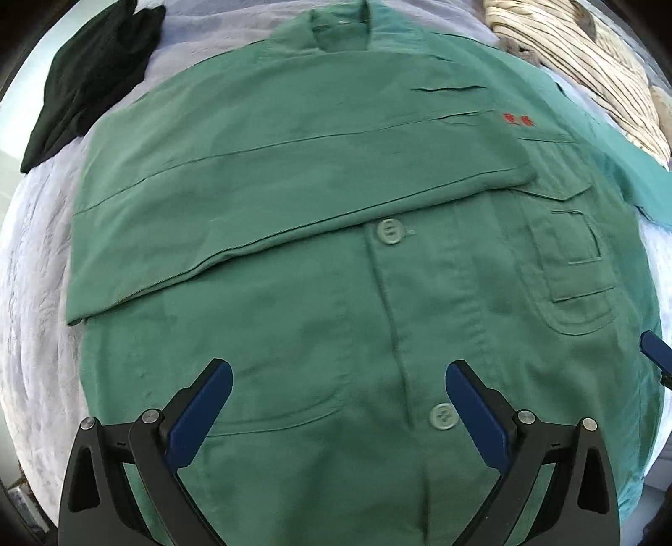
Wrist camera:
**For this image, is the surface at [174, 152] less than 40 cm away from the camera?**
yes

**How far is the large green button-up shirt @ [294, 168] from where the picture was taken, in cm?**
The large green button-up shirt @ [294, 168] sits about 21.9 cm away.

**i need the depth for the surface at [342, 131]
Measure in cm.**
Approximately 22.6 cm.

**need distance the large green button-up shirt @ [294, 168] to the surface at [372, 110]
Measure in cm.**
Estimated: 11.2 cm.

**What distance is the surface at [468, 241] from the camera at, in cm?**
Close to 19.5 cm.

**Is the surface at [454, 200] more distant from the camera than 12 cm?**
yes

